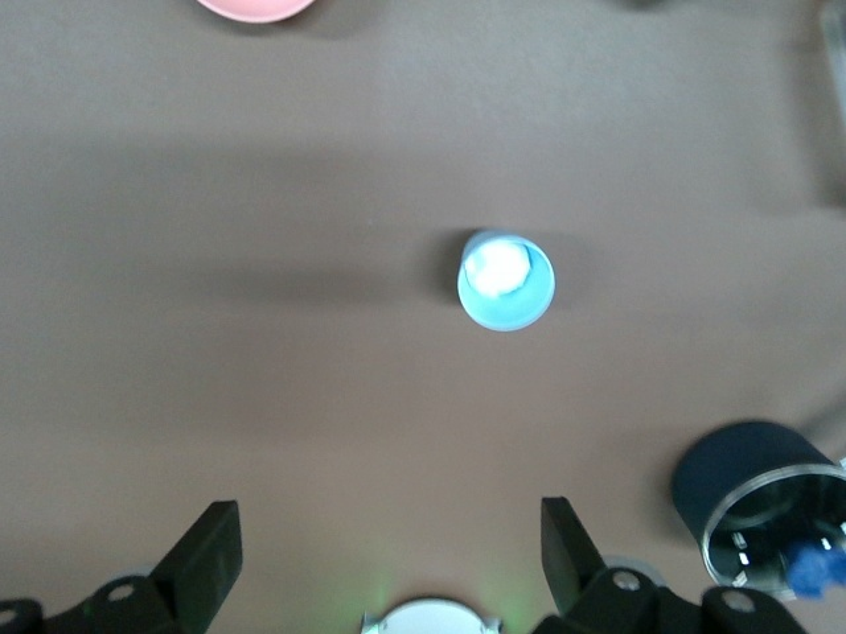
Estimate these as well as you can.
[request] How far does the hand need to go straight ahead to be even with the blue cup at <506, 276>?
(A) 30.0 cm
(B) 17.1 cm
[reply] (A)
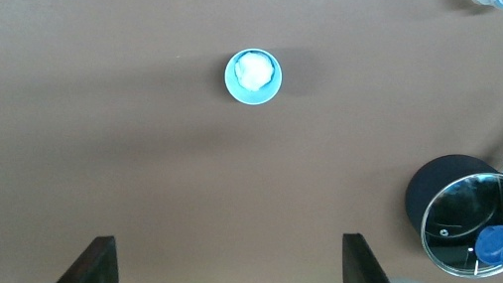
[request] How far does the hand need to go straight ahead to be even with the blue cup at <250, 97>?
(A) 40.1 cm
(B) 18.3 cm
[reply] (A)
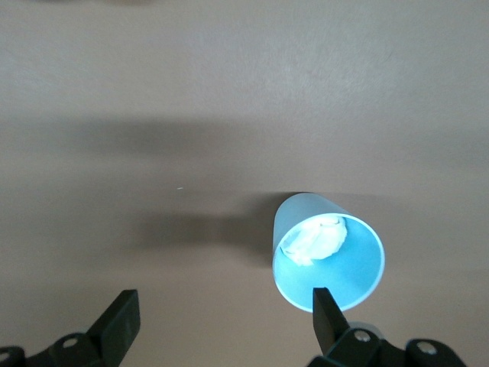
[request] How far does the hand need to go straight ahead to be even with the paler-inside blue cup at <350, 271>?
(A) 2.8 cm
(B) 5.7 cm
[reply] (B)
